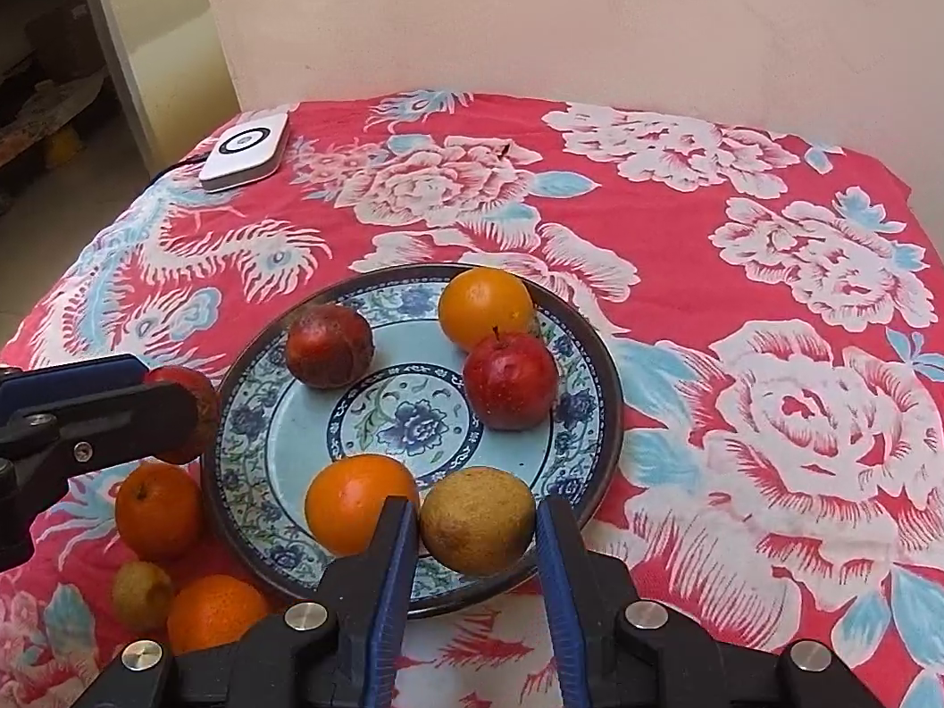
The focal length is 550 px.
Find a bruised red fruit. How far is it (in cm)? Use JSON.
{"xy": [329, 345], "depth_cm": 19.0}
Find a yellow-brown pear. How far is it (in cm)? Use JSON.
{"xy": [477, 519], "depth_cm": 11.6}
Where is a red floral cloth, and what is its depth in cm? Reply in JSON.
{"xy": [792, 395], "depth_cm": 18.9}
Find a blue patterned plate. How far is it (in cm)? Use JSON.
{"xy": [265, 431], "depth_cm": 19.6}
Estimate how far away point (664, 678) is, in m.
0.064
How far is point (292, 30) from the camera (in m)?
0.380
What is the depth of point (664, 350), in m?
0.211
